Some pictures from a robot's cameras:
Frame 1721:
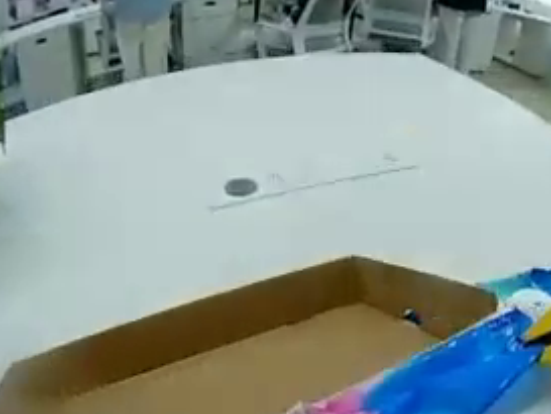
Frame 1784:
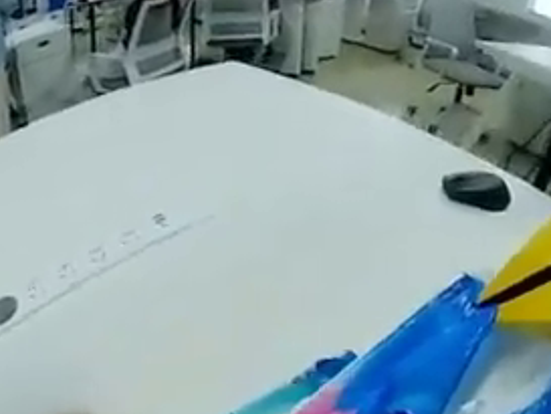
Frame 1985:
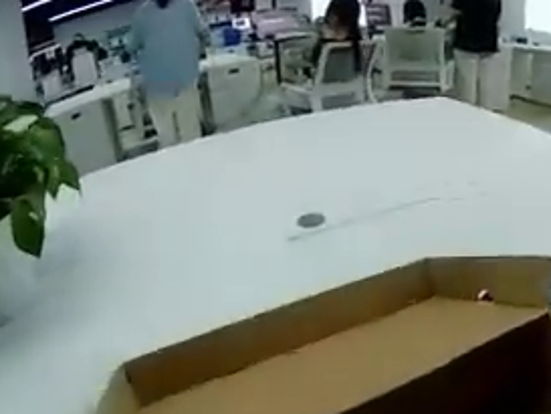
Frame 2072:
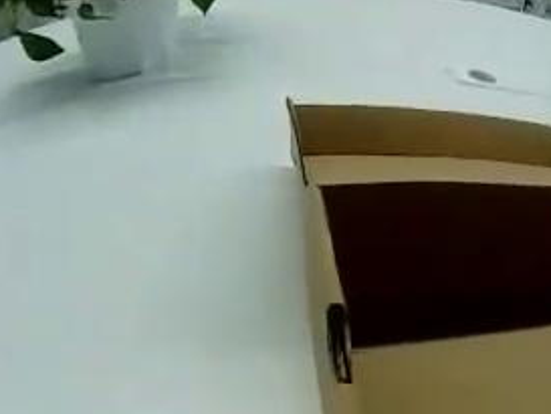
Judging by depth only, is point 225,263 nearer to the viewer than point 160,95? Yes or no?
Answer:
Yes.
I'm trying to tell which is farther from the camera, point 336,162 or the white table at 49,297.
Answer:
point 336,162
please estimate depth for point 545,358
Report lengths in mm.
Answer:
196
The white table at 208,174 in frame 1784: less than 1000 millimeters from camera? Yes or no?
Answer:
Yes.
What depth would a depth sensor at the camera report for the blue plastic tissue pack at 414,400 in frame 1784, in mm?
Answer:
120
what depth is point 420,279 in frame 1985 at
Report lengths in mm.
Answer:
386
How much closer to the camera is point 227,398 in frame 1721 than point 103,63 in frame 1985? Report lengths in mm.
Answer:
4566
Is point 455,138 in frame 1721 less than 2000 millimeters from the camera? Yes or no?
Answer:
Yes.
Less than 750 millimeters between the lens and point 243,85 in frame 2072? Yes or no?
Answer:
Yes.
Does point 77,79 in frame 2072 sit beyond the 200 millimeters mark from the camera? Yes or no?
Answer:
Yes.
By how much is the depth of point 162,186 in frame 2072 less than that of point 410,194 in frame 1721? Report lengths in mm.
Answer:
175
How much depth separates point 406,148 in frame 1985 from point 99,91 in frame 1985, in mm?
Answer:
2308
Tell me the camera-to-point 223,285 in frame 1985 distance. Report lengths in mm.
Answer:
482
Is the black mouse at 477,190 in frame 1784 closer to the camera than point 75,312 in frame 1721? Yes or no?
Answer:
No.
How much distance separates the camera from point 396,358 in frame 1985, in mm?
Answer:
252
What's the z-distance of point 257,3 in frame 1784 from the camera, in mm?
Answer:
2831
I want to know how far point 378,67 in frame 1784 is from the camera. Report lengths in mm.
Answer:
3772
